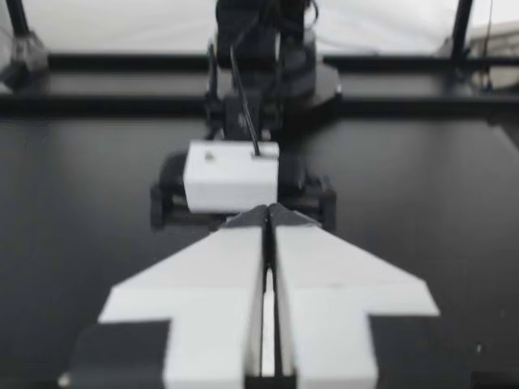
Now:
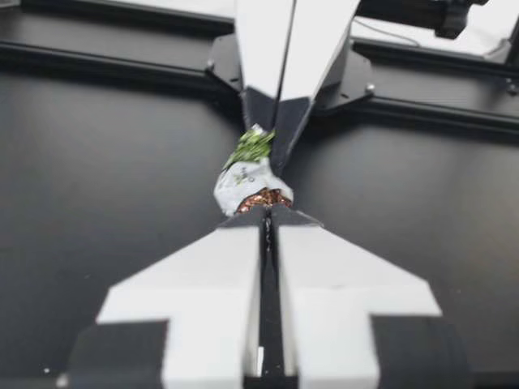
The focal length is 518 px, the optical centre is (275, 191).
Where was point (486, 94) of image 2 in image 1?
[440, 84]
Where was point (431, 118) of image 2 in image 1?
[392, 107]
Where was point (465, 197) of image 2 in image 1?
[422, 161]
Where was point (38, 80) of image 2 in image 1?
[72, 120]
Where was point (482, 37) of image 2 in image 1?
[429, 38]
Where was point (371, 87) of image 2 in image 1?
[339, 89]
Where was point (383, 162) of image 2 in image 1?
[355, 144]
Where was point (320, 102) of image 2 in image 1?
[298, 104]
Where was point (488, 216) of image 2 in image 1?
[441, 172]
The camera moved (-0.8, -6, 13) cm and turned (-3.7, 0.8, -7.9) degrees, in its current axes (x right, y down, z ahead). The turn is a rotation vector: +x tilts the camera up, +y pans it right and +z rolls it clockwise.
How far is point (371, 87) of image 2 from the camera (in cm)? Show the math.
Same point in image 1: (339, 89)
Lens distortion: small
With the camera's turn undone = (339, 89) rotated by (3.7, -0.8, 7.9) degrees = (348, 64)
Disparity in x = 348 - 371 = -23 px
Pixels from centre = 348 - 275 = 73 px
Depth = (focal length · move right - pixels from centre · move ahead) / disparity = (518 · (-0.8) - 73 · 13) / (-23) = (-414.4 - 949) / (-23) = -1363.4 / (-23) = 59.3 cm
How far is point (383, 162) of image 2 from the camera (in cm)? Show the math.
Same point in image 1: (355, 144)
Lens distortion: small
With the camera's turn undone = (355, 144) rotated by (3.7, -0.8, 7.9) degrees = (356, 121)
Disparity in y = 121 - 162 = -41 px
Pixels from centre = 121 - 191 = -70 px
Depth = (focal length · move down - pixels from centre · move ahead) / disparity = (518 · (-6) - (-70) · 13) / (-41) = (-3108 - (-910)) / (-41) = -2198 / (-41) = 53.6 cm
